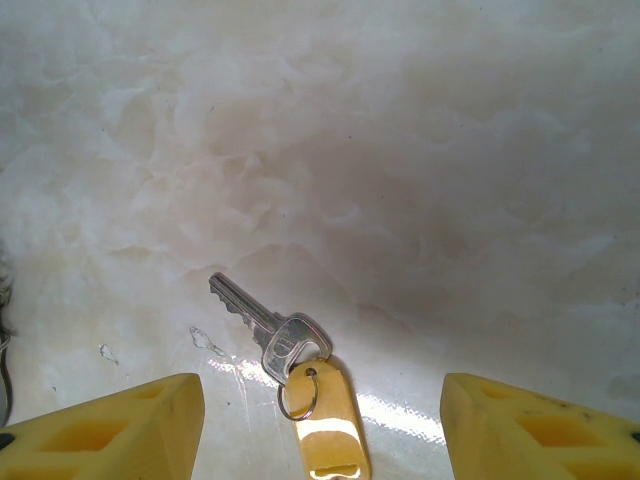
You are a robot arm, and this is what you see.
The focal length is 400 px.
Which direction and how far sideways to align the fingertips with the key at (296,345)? 0.9 centimeters left, roughly.
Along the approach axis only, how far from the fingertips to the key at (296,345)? 3.9 centimeters.
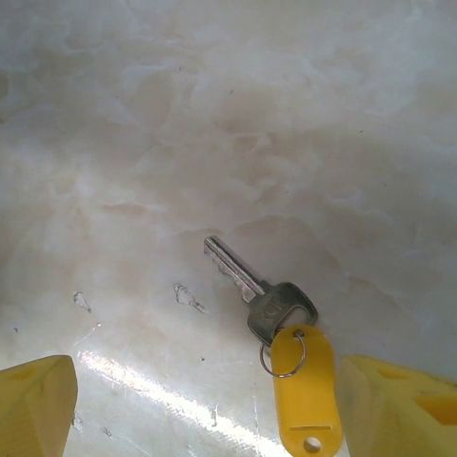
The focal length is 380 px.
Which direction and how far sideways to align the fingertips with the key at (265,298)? 2.3 centimeters right, roughly.
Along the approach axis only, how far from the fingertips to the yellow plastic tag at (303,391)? 2.7 centimeters.
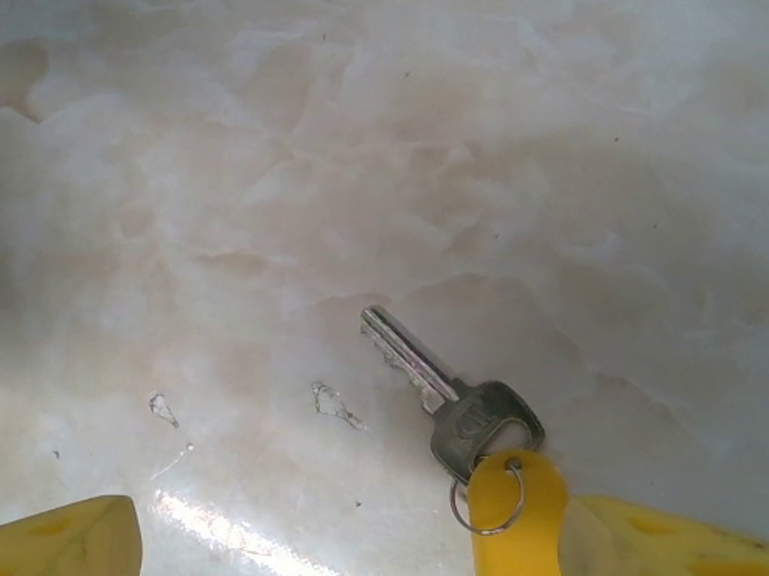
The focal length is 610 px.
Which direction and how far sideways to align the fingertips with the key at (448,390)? 2.4 centimeters right, roughly.
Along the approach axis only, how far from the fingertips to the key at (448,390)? 5.4 centimeters.
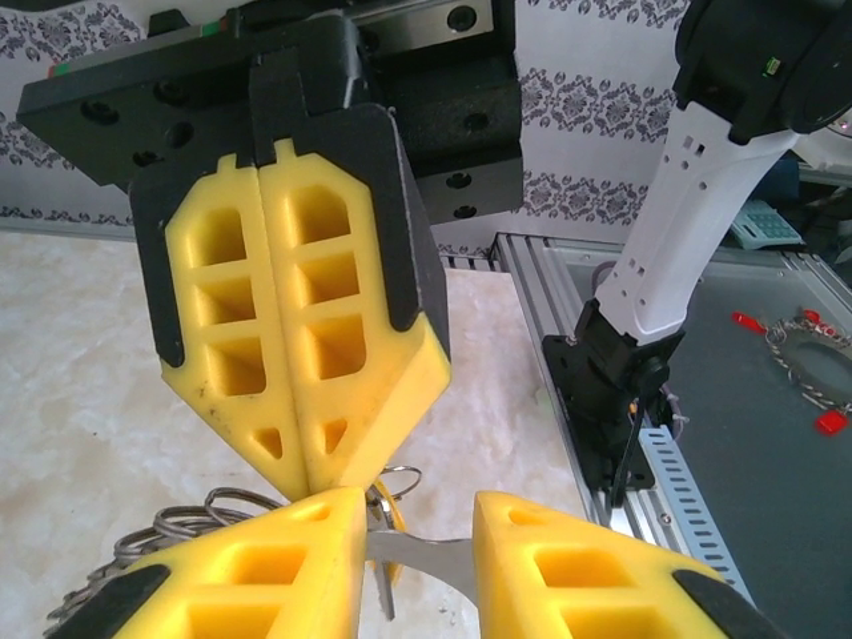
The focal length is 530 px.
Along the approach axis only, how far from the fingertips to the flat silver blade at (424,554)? 1.3 centimeters.
